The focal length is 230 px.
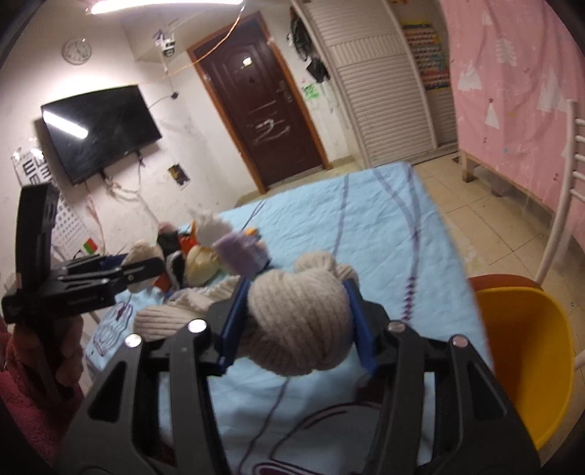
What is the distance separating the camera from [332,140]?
237.0cm

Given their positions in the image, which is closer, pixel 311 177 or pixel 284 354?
pixel 284 354

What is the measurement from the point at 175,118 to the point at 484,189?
2749 mm

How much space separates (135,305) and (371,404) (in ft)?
1.255

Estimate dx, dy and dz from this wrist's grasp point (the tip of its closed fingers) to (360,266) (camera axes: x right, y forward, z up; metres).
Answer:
(0.058, 0.070, 0.004)

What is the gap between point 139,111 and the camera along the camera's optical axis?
1.224 meters

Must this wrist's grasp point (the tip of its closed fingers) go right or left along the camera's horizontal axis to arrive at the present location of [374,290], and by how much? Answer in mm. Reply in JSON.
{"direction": "right", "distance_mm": 62}

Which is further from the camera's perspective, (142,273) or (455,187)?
(455,187)

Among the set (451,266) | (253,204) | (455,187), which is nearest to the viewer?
(451,266)

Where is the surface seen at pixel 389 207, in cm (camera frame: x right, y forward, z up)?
(10.8, 24.5, 2.7)

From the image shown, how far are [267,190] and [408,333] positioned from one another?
2.717 m

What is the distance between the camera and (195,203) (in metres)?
1.846

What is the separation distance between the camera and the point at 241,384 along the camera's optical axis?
142mm

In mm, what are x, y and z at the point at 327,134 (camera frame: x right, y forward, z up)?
(348, 2326, 1062)

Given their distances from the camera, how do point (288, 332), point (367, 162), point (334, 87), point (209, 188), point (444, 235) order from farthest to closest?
point (209, 188) → point (367, 162) → point (334, 87) → point (444, 235) → point (288, 332)

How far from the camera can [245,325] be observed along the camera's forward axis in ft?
0.311

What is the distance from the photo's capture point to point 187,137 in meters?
1.962

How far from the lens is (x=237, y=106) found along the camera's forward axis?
217.8cm

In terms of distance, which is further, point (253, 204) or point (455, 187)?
point (455, 187)

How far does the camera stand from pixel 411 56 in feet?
4.210

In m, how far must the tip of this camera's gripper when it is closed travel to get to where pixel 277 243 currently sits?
0.161

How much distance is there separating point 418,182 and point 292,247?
186 mm

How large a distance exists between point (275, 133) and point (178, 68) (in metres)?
1.435

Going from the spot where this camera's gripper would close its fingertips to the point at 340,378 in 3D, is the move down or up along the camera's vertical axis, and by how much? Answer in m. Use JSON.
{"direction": "down", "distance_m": 0.061}

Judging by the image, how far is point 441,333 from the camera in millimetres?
116

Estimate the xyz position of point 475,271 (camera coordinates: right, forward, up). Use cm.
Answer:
(86.5, 82.3, -19.8)

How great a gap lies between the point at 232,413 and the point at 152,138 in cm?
182.1
